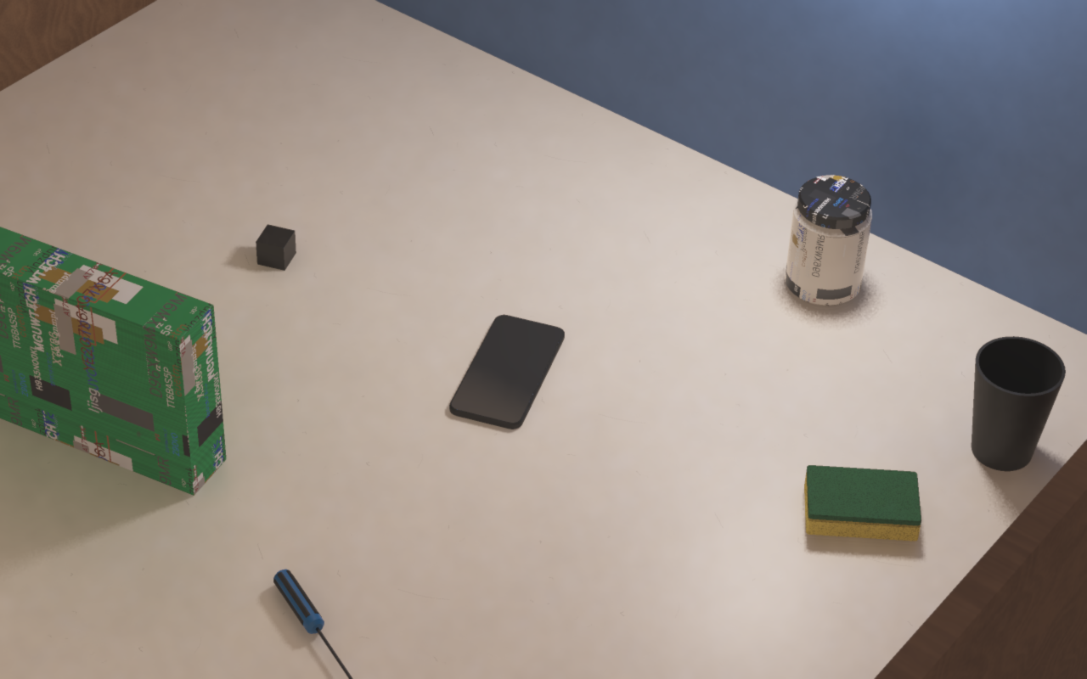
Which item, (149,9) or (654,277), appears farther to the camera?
(149,9)

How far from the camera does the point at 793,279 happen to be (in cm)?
230.8

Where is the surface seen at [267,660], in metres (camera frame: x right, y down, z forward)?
(-0.232, 0.269, 1.942)

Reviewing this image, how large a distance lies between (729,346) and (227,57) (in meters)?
0.719

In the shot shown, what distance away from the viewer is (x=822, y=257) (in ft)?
7.436

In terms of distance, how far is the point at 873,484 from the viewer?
2.085 meters

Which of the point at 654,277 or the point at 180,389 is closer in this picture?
the point at 180,389

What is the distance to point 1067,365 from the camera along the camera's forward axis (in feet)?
7.402

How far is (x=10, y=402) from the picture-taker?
2130mm

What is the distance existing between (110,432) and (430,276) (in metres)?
0.397

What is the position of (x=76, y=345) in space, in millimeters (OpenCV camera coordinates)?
(-410, 5, 2033)

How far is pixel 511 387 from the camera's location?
7.203ft

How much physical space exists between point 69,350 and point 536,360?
45.1 cm

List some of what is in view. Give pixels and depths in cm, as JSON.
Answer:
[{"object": "cube", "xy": [276, 247], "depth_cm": 231.2}, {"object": "sponge", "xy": [862, 502], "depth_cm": 206.7}]

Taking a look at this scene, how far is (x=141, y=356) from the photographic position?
6.558 feet

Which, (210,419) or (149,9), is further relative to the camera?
(149,9)

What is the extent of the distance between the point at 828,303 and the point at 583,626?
49.5cm

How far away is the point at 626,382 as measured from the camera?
2.218 metres
